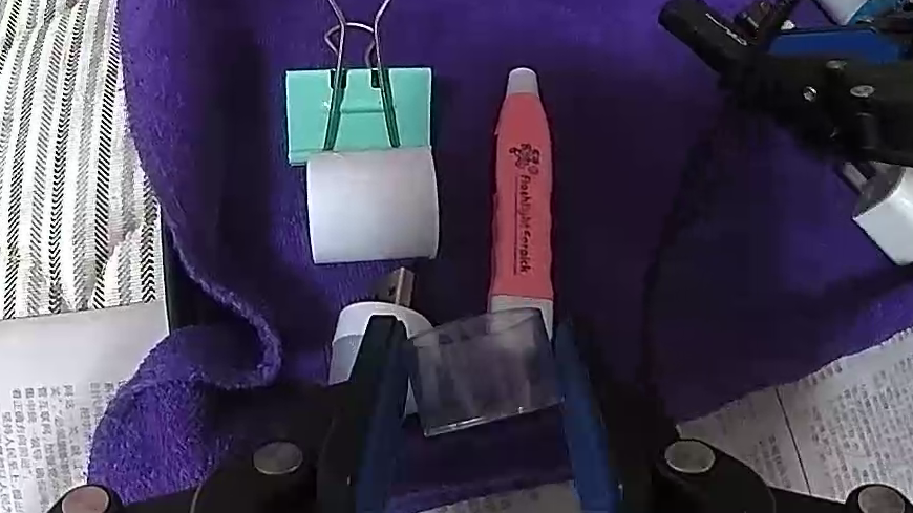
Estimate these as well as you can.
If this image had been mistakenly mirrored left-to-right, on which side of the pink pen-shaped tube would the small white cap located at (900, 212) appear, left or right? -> Left
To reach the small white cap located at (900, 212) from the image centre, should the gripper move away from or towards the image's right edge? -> Towards
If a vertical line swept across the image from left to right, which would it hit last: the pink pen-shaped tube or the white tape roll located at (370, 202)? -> The pink pen-shaped tube
